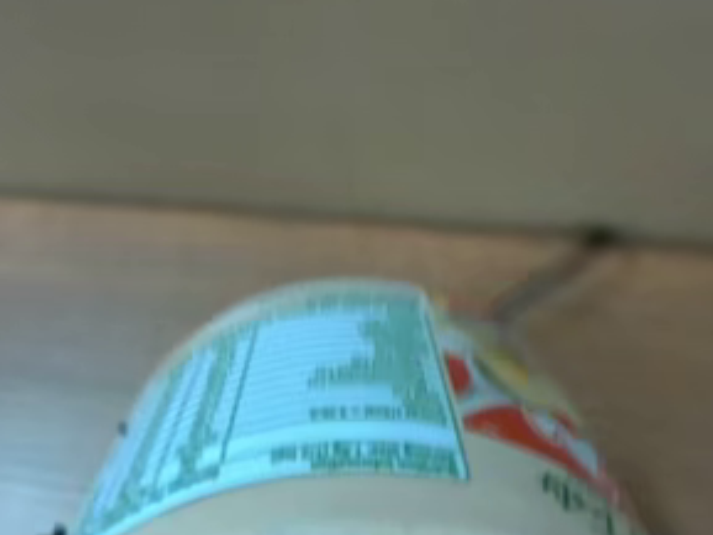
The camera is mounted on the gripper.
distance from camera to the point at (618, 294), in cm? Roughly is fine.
34 cm
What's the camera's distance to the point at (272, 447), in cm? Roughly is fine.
8 cm
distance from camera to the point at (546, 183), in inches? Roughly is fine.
13 in
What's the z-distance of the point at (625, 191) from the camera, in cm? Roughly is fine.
32 cm
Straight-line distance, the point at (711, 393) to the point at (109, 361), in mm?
253 mm
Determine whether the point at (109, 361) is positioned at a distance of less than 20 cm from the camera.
no
